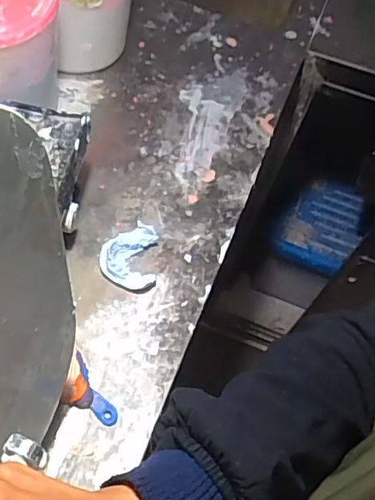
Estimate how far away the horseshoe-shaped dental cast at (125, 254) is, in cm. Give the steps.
Edges: (139, 223), (139, 294)
Actual span ≈ 8.1 cm
Span in the image = 294 − 223 = 71 px
Focal length ≈ 520 px
Depth = focal length × actual span / span in the image = 520 × 8.1 / 71 = 59.3 cm
